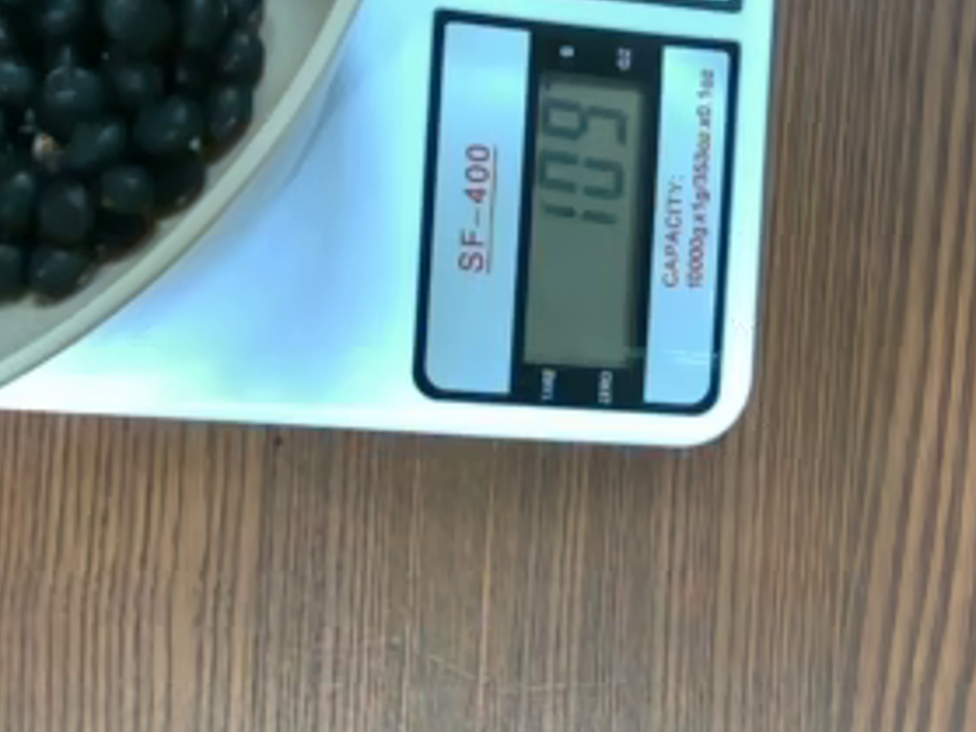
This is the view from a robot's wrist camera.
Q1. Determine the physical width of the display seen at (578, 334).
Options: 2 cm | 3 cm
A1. 2 cm

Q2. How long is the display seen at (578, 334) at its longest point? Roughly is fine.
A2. 5 cm

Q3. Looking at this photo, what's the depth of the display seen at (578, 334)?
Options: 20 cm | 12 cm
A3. 20 cm

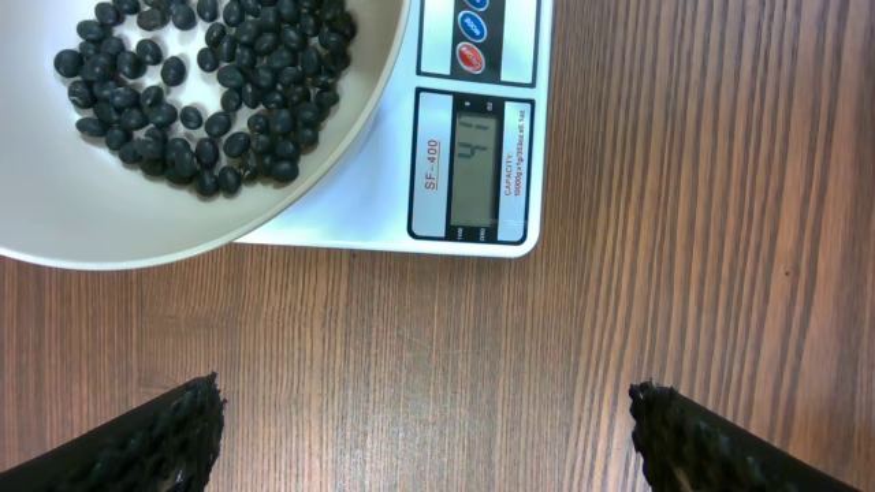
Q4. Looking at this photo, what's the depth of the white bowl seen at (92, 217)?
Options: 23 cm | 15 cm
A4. 15 cm

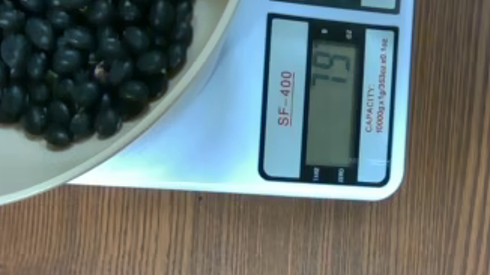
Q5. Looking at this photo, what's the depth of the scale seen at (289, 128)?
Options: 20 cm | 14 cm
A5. 20 cm

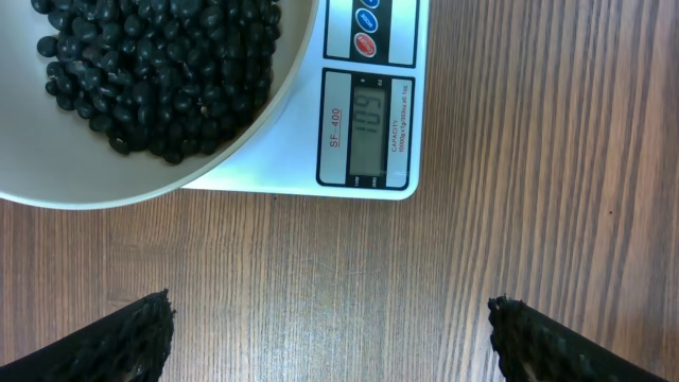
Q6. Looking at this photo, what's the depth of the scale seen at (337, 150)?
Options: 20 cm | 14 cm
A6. 20 cm

